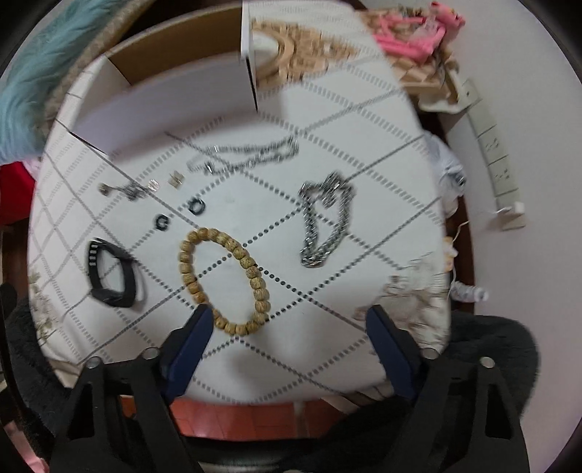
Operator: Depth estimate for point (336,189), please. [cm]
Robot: Maybe 16.2 cm.
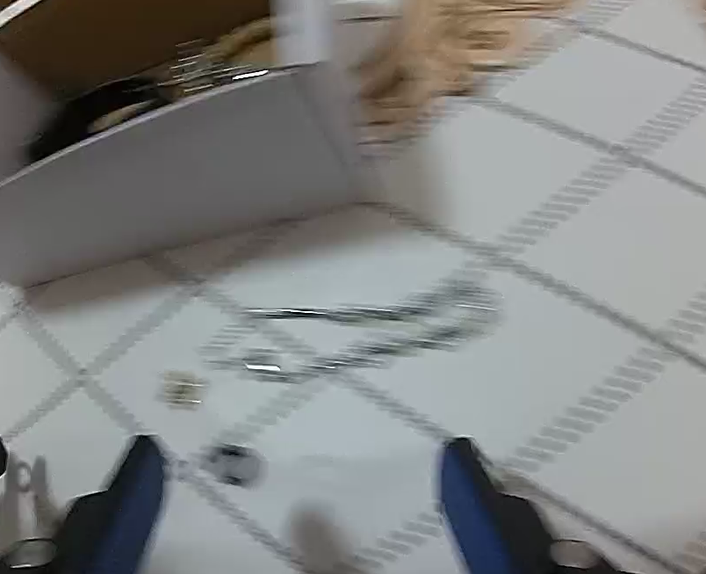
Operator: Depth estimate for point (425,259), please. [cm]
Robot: Maybe 17.7 cm.
